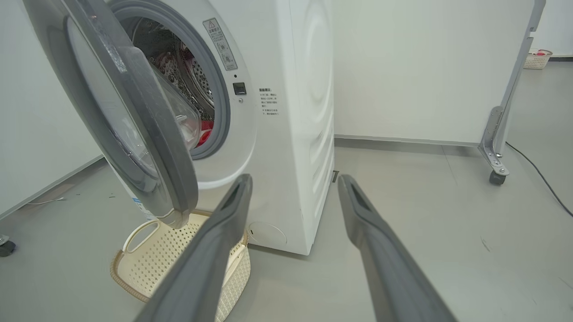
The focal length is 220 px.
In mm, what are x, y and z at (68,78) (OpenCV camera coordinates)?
(-470, -210, 462)

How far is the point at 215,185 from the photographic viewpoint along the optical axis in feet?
1.81

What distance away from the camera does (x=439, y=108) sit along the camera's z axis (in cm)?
84.8

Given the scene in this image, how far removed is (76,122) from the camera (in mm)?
1070

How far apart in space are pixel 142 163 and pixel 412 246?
0.74 meters

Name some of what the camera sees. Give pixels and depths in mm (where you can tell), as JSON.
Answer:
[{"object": "clothes", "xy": [205, 134]}, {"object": "door", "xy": [147, 134], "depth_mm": 244}]

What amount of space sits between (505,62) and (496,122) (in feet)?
0.72

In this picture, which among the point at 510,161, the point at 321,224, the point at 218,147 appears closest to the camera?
the point at 218,147

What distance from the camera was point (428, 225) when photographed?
0.68 metres

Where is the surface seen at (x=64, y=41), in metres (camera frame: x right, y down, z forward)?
(-0.443, -0.267, 0.422)

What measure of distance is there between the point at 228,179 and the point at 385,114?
0.73 meters

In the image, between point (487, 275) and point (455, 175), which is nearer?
point (487, 275)

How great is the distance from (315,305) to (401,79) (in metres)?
0.82

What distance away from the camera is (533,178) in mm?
794

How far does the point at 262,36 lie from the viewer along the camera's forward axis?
32.2 cm

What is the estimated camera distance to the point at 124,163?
0.55 metres

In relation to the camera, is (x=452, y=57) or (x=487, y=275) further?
(x=452, y=57)

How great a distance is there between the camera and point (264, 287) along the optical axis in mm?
573
